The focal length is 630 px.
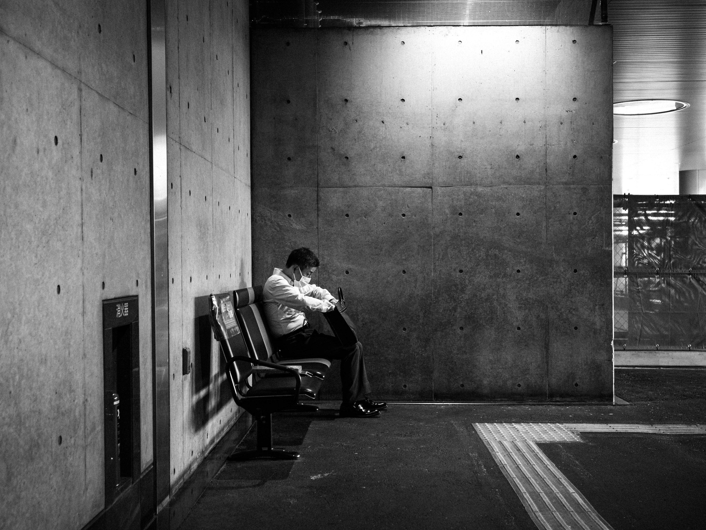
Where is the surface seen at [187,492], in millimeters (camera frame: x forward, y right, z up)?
(3575, -946, -1298)

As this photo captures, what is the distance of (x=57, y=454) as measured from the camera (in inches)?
90.5

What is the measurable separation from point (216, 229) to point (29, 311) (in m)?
2.51

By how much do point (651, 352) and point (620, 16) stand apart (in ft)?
13.4

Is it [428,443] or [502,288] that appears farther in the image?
[502,288]

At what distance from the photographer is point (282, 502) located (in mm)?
3438

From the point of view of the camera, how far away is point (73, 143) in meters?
2.47

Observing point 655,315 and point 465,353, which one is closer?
point 465,353

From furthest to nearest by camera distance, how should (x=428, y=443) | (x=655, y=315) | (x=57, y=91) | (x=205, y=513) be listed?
(x=655, y=315), (x=428, y=443), (x=205, y=513), (x=57, y=91)

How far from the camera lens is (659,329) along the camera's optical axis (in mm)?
7928

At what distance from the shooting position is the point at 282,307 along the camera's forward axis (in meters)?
5.25

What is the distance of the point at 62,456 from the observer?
2.35 m

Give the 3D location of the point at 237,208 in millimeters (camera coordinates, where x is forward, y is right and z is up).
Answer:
(5372, -992, 486)

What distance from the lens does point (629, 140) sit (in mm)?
13723

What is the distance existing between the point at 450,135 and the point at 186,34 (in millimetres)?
3002

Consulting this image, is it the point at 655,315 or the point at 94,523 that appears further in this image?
the point at 655,315

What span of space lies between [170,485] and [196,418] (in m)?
0.61

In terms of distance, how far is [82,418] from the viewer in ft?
8.25

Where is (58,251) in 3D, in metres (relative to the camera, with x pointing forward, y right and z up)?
(2.33, -1.10, 0.05)

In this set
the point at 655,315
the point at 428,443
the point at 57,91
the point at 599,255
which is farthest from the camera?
the point at 655,315

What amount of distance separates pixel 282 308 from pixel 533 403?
2630 mm

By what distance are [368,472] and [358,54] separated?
399 centimetres

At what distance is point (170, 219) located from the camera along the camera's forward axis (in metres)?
3.49
